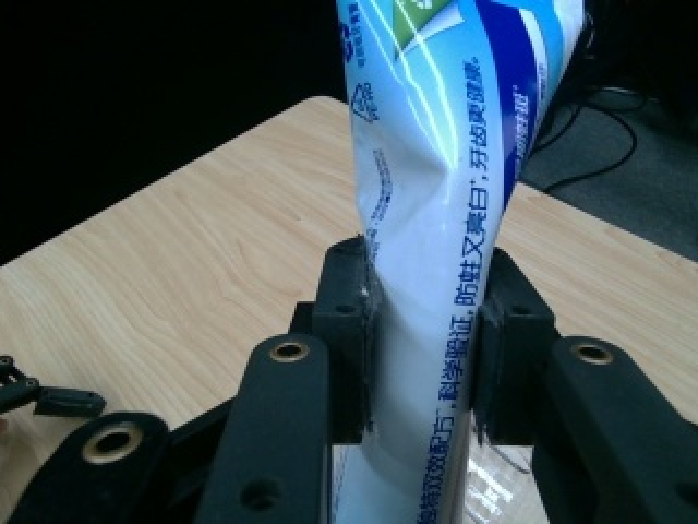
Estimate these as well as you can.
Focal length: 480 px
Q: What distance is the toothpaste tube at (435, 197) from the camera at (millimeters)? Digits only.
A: 76
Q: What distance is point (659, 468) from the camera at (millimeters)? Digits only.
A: 49
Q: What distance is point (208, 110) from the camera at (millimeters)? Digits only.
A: 805
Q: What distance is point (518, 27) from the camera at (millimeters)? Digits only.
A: 76
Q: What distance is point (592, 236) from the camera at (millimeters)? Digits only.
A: 399
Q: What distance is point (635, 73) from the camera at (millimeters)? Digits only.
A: 1658
